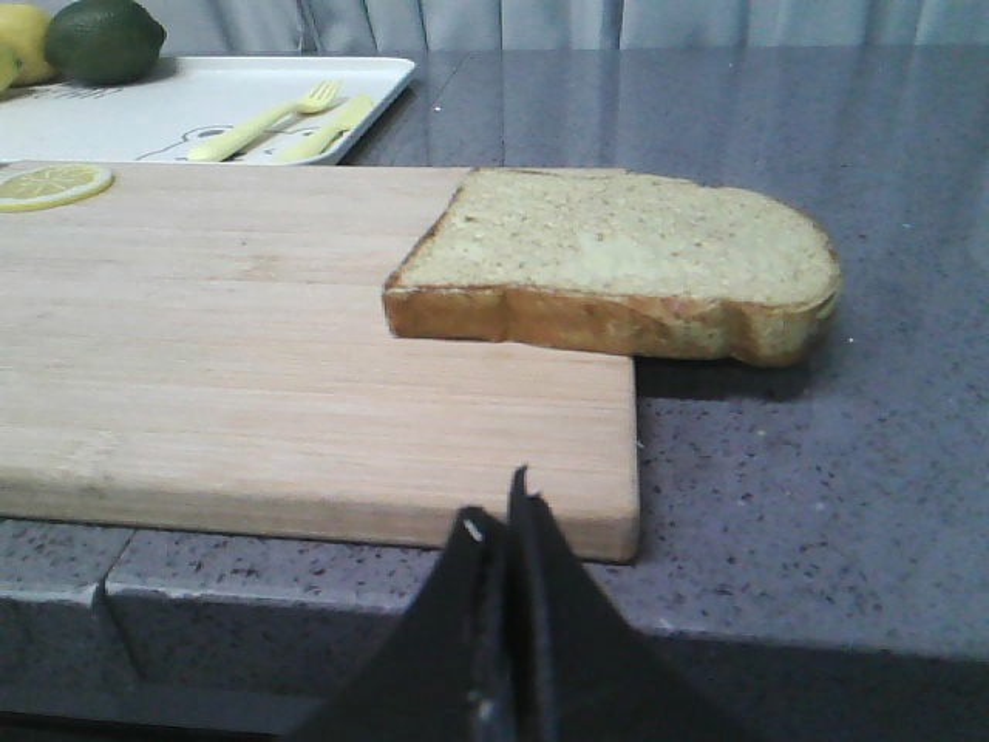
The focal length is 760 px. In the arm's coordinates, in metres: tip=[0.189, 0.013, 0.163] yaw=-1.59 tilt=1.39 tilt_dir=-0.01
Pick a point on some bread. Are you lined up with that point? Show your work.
Bread: at (618, 260)
Where the gripper would land if it went straight down: below the picture
Error right in the picture ≈ 0.039 m
Error up in the picture ≈ 0.152 m
Picture right, in the arm's axes = (cos(yaw), sin(yaw)) = (cos(-1.59), sin(-1.59)) = (-0.019, -1.000)
Picture up, in the arm's axes = (-sin(yaw), cos(yaw)) = (1.000, -0.019)
Move = error right * picture right + error up * picture up = 0.039 * (-0.019, -1.000) + 0.152 * (1.000, -0.019) = (0.151, -0.042) m
New position = tip + move = (0.189, 0.013) + (0.151, -0.042) = (0.340, -0.029) m
Distance to move = sqrt(0.151^2 + (-0.042)^2) = 0.157 m
Lined up (within 0.02 m)? 0.157 >= 0.02, so no
